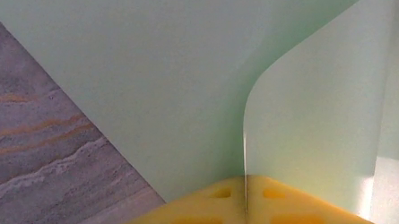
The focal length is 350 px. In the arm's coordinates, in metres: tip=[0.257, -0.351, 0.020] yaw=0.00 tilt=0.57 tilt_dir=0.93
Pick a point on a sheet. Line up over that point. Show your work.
Sheet: pixel (182, 1)
Where the gripper would land: (239, 191)
Gap right in the image ≈ -0.016 m
Gap up in the image ≈ 0.051 m
Image right, in the arm's axes = (cos(yaw), sin(yaw)) = (cos(0.00), sin(0.00)) = (1.000, 0.000)
Image up, in the arm's axes = (-sin(yaw), cos(yaw)) = (0.000, 1.000)
Move = gap right × image right + gap up × image up = -0.016 × (1.000, 0.000) + 0.051 × (0.000, 1.000) = (-0.016, 0.051) m
New position = tip + move = (0.257, -0.351) + (-0.016, 0.051) = (0.241, -0.300) m
Length of the move = √((-0.016)² + 0.051²) = 0.053 m
Already lined up (within 0.02 m)? 0.053 ≥ 0.02, so no
